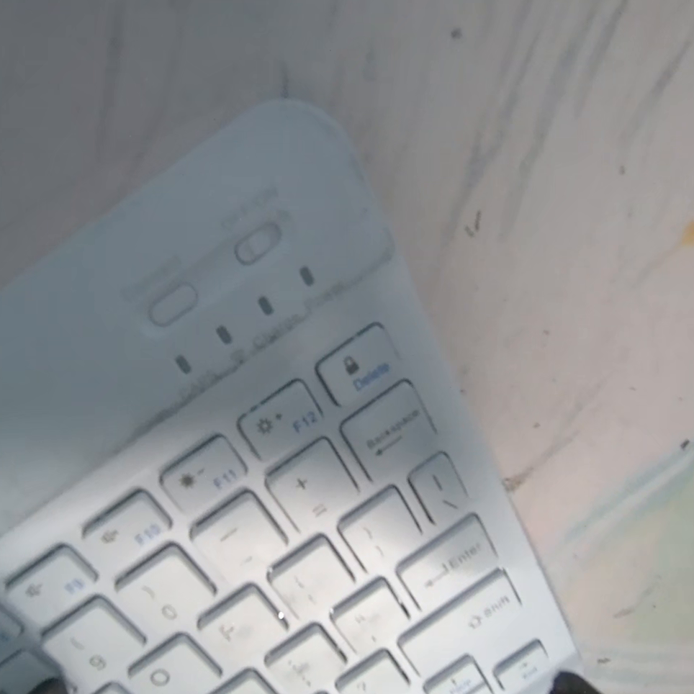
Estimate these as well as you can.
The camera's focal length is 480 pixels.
Current distance from fingertips to the white-keyed keypad seen at (231, 543)? Use mm. Roughly is fine. Format: JSON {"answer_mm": 30}
